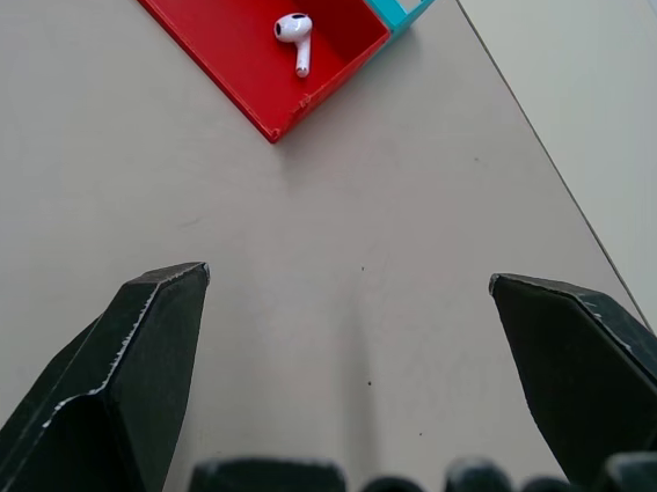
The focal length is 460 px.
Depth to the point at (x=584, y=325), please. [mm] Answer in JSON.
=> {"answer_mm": 70}
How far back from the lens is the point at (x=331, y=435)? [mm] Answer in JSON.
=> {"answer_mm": 169}
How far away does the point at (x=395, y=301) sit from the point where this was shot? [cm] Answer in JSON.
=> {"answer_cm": 20.7}
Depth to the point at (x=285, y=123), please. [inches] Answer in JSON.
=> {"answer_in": 7.3}
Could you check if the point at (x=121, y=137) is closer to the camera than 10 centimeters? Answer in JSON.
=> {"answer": false}
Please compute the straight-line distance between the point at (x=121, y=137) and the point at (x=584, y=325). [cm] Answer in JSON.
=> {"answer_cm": 16.3}
